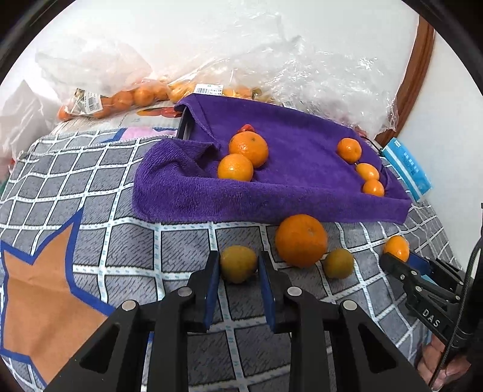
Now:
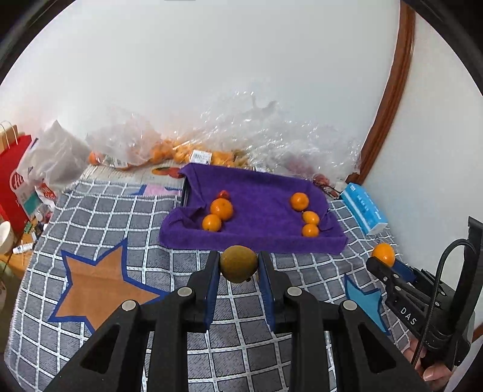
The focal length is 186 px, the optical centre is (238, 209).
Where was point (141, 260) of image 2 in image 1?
[99, 251]
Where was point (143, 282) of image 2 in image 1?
[103, 298]
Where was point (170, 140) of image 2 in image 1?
[164, 78]
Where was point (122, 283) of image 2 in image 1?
[69, 298]
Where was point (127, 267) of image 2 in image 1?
[74, 268]
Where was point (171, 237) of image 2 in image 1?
[156, 197]
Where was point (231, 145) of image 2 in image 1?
[247, 79]
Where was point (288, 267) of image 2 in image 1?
[360, 245]
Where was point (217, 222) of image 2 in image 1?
[246, 167]
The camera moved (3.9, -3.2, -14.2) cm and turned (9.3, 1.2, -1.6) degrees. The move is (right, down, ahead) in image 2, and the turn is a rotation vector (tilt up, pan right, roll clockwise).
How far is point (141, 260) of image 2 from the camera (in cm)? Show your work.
Same point in image 1: (99, 251)
Lens distortion: too large to triangulate
Estimated depth ≈ 23.6 cm
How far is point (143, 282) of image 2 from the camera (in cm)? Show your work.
Same point in image 1: (103, 298)
Lens distortion: too large to triangulate
Estimated depth ≈ 21.4 cm
